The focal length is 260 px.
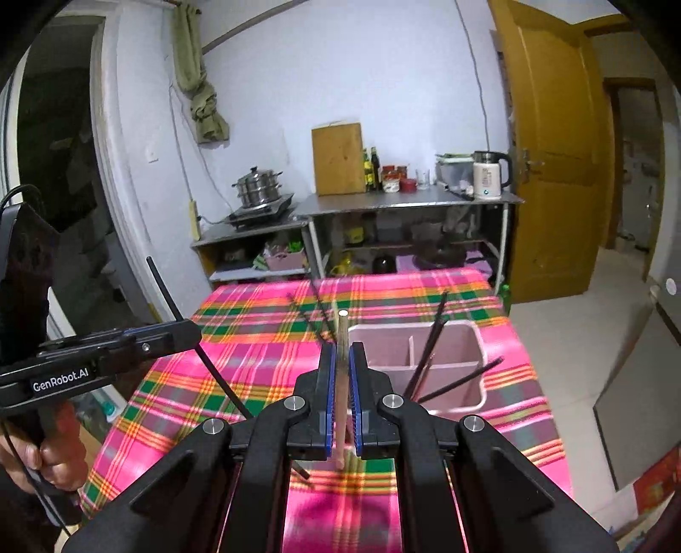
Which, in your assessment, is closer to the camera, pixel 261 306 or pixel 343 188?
pixel 261 306

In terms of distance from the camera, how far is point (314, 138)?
1.447 metres

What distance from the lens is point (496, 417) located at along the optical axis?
280 millimetres

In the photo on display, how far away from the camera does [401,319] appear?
0.507 metres

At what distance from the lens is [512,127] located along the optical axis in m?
1.191

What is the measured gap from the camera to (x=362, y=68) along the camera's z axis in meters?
1.185

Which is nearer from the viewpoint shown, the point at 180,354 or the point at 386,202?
the point at 180,354

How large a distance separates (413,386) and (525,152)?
1.432 metres

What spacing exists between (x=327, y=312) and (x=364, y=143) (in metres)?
1.293

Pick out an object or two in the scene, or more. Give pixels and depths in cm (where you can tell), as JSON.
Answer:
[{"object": "kettle", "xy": [487, 175], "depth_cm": 101.8}, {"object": "holder", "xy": [454, 346], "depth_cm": 28.3}, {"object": "pot", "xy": [258, 185], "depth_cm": 134.1}, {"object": "counter", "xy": [404, 200], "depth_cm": 123.7}, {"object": "table", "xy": [256, 362], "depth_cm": 46.4}, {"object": "door", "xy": [553, 170]}]

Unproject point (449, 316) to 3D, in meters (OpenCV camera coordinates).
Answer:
(0.220, 0.060, 0.488)

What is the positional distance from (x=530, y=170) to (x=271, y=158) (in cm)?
158.6

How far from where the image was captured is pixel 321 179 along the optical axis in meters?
1.556

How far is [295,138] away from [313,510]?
1759 mm

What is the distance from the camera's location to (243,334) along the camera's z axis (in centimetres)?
54.1

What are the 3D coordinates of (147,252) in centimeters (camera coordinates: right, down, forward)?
(-100.3, -17.6, 109.6)

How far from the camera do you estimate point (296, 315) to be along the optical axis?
57.3cm

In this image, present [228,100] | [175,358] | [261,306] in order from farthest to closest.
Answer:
[228,100] > [261,306] > [175,358]
